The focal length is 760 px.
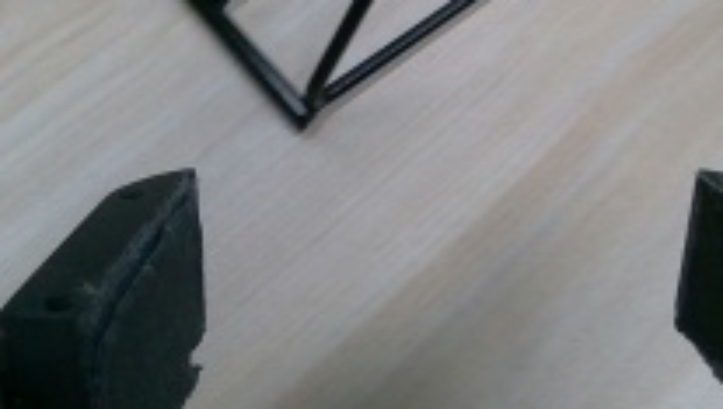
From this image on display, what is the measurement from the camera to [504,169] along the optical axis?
15.7cm

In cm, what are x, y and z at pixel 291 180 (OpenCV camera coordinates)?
(-1.4, -0.5, 15.2)

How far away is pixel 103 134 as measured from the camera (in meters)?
0.15

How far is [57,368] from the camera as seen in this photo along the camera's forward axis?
6.8cm

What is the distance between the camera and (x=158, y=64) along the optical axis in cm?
15.7

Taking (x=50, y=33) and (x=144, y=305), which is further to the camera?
(x=50, y=33)

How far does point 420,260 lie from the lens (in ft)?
0.49

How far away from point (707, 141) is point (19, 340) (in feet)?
0.48

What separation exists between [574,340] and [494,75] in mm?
59

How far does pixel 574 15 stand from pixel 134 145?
3.99 inches

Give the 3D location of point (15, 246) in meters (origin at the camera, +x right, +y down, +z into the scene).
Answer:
(-0.064, 0.008, 0.142)

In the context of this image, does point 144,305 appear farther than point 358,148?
No

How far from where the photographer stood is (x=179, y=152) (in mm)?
151

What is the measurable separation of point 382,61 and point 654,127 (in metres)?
0.06

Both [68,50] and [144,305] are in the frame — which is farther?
[68,50]

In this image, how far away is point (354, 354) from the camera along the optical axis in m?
0.14

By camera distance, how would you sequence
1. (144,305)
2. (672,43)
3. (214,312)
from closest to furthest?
(144,305) → (214,312) → (672,43)

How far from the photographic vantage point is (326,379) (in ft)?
0.46

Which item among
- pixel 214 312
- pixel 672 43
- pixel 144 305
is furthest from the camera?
pixel 672 43

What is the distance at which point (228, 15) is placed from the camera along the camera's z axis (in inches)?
6.33

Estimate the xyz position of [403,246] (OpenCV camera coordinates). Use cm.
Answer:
(0.8, 0.8, 14.9)

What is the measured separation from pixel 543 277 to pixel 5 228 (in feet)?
0.34

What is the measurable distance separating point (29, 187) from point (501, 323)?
0.308ft
